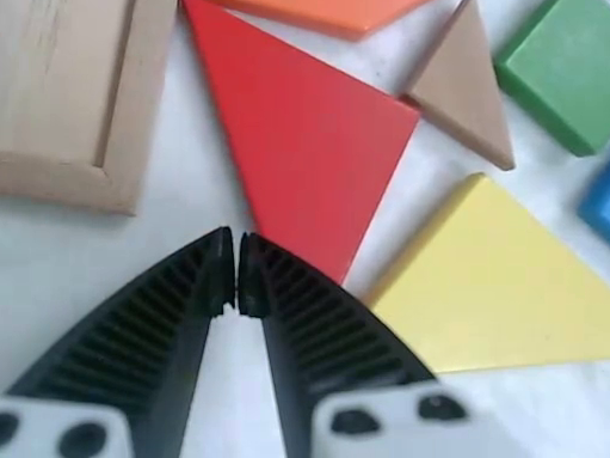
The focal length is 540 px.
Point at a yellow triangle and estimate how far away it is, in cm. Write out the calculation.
Pixel: (484, 291)
Opposite edges: (460, 370), (569, 250)
Span in pixels = sqrt((569 - 460)**2 + (370 - 250)**2) = 162 px
Actual span ~ 4.9 cm
Depth = focal length * actual span / span in pixels = 540 * 4.9 / 162 = 16.3 cm
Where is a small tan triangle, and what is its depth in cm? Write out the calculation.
Pixel: (453, 84)
Opposite edges: (412, 99), (496, 79)
Span in pixels = sqrt((496 - 412)**2 + (99 - 79)**2) = 86 px
Actual span ~ 2.7 cm
Depth = focal length * actual span / span in pixels = 540 * 2.7 / 86 = 17.0 cm
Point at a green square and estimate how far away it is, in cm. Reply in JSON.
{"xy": [572, 63], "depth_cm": 16.4}
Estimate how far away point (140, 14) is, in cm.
14.9
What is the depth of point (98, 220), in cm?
14.9
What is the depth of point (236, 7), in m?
0.16
